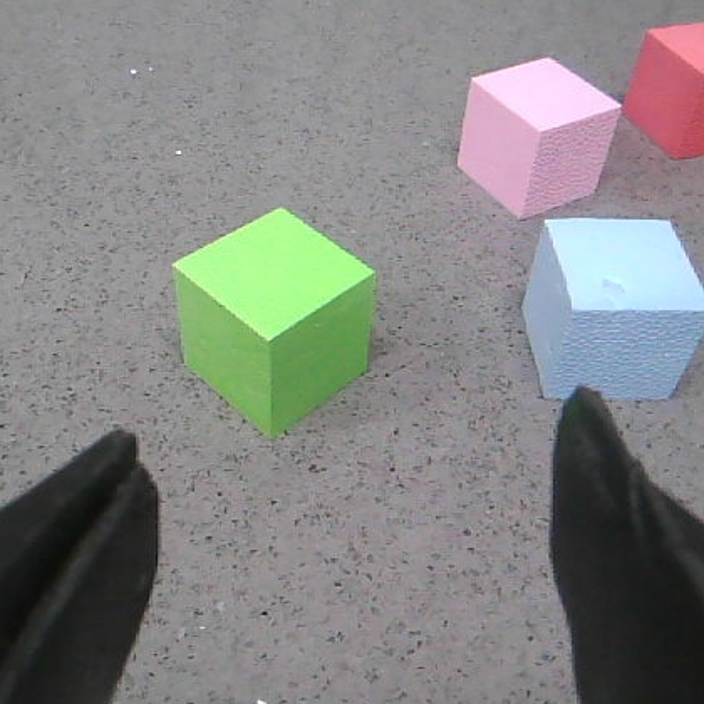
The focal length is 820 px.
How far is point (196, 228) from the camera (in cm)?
45.5
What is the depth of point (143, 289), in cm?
41.7
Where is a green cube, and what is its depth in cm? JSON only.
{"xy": [277, 305], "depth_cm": 32.5}
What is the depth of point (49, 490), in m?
0.090
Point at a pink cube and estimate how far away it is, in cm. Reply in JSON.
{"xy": [537, 129], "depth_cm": 44.1}
